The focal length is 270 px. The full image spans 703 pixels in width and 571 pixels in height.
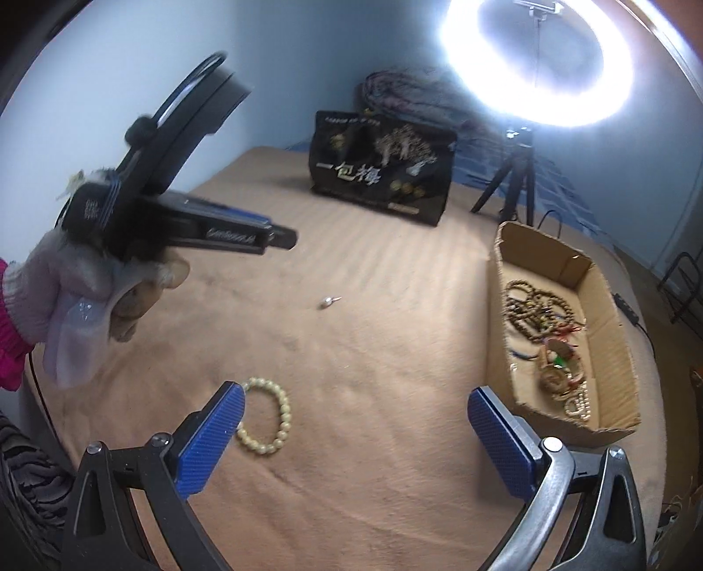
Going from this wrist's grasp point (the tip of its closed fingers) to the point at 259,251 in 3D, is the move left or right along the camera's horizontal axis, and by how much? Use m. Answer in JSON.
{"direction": "left", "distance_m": 0.058}

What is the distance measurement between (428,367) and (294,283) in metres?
0.170

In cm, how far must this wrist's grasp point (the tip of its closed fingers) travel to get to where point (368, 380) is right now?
10.1

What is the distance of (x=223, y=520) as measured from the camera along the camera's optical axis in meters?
0.139

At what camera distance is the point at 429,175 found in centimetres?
35.0

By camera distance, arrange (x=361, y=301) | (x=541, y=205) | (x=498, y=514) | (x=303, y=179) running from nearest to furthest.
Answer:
(x=498, y=514) → (x=361, y=301) → (x=303, y=179) → (x=541, y=205)

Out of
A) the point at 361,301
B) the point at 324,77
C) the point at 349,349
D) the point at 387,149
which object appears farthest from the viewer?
the point at 324,77

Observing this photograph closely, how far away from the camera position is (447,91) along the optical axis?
0.764 metres

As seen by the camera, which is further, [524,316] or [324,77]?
[324,77]

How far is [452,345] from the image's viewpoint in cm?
25.1

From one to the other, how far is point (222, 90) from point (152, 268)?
0.102m

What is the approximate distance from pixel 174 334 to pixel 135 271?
0.167 metres

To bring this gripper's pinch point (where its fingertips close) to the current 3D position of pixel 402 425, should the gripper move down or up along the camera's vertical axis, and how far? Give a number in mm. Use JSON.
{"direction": "down", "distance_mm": 60}

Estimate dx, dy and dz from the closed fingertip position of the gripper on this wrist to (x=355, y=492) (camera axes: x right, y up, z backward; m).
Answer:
(0.000, -0.100, -0.035)

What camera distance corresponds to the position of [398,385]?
8.78 inches

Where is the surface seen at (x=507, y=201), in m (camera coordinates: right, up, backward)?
(0.225, 0.153, -0.329)

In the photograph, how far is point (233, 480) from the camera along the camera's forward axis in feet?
0.535

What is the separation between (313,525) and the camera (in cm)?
14.5

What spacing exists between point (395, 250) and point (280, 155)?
44.3 centimetres

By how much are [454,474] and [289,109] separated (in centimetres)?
90.5

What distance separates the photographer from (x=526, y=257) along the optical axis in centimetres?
32.0

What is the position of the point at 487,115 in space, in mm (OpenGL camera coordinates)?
(531, 753, -777)

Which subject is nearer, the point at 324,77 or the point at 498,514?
the point at 498,514

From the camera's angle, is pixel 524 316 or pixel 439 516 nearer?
pixel 439 516

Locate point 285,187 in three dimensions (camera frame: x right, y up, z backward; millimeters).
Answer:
(-129, 222, -463)

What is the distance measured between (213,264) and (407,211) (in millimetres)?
291

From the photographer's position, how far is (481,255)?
35.4 centimetres
